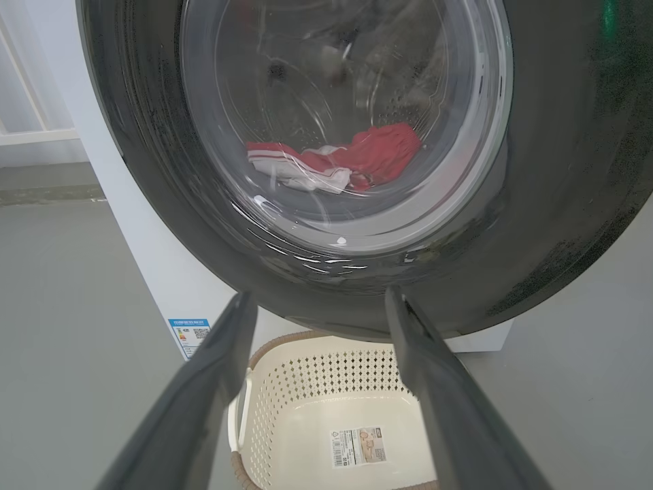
Question: Tell me the distance from the viewpoint to point <211, 310>.
Answer: Approximately 20.2 inches.

Question: What's the difference between how far point <95, 394> is and how far point <195, 54> is from the camera?
Answer: Approximately 9.5 inches.

Question: Estimate depth: point <339, 156>.
Answer: Approximately 17.9 inches.

